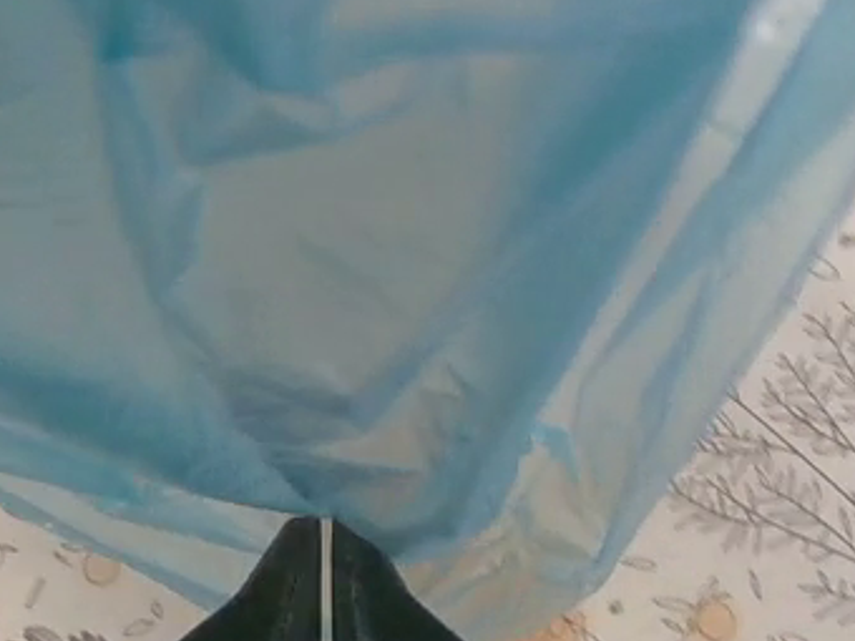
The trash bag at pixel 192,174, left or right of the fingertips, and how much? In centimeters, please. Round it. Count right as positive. -3
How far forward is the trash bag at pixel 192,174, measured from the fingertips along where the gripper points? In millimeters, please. 119
